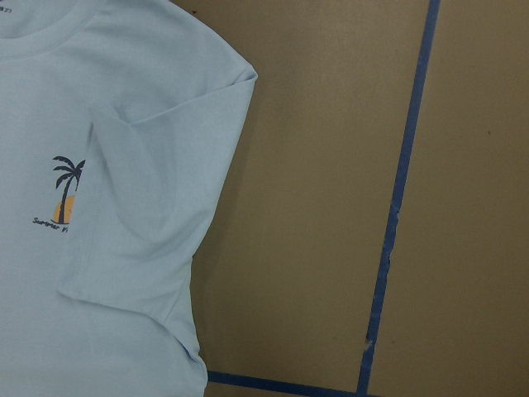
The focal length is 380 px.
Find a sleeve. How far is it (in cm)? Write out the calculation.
Location: (154, 171)
Endpoints: (80, 179), (215, 208)
Apparent size = sqrt((215 - 80)^2 + (208 - 179)^2) = 138 px
Physical size: about 12.2 cm
Depth = focal length * physical size / apparent size = 380 * 12.2 / 138 = 33.6 cm
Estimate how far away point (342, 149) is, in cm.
35.2
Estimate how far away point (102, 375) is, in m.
0.333
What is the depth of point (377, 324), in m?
0.352
